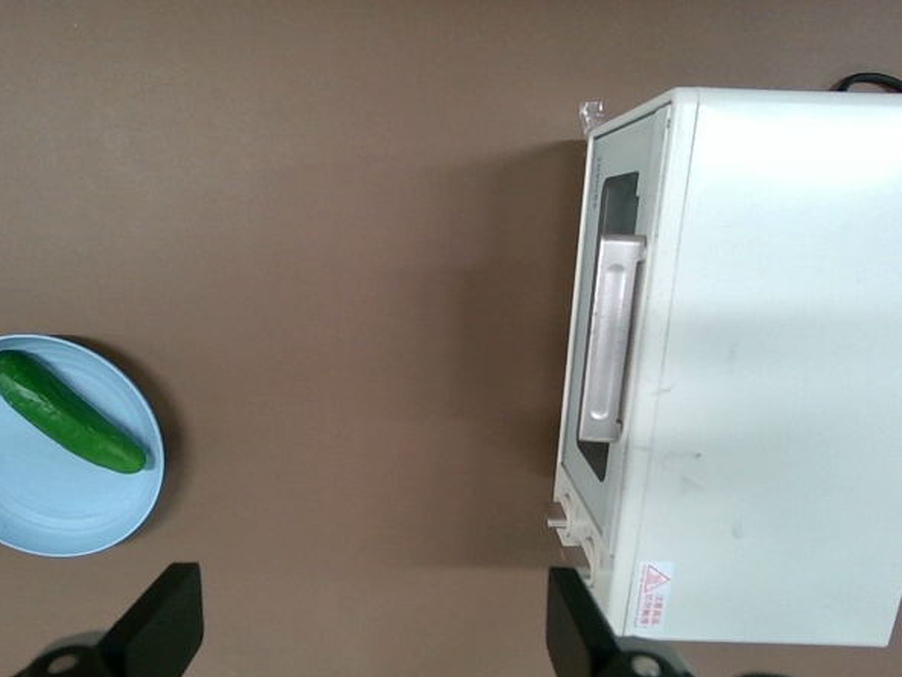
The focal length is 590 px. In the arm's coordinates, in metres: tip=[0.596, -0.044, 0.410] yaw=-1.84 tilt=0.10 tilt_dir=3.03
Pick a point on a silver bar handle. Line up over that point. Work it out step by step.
Silver bar handle: at (619, 251)
Spot straight below the gripper: (406, 323)
Gap right in the image ≈ 0.135 m
Gap up in the image ≈ 0.071 m
Image right, in the arm's axes = (cos(yaw), sin(yaw)) = (cos(-1.84), sin(-1.84)) = (-0.266, -0.964)
Image up, in the arm's axes = (-sin(yaw), cos(yaw)) = (0.964, -0.266)
Move = gap right · image right + gap up · image up = 0.135 · (-0.266, -0.964) + 0.071 · (0.964, -0.266) = (0.033, -0.149) m
Goal = tip + move = (0.596, -0.044) + (0.033, -0.149) = (0.629, -0.193) m
Distance to move = √(0.033² + (-0.149)²) = 0.153 m
Lined up already (within 0.02 m)? 0.153 ≥ 0.02, so no
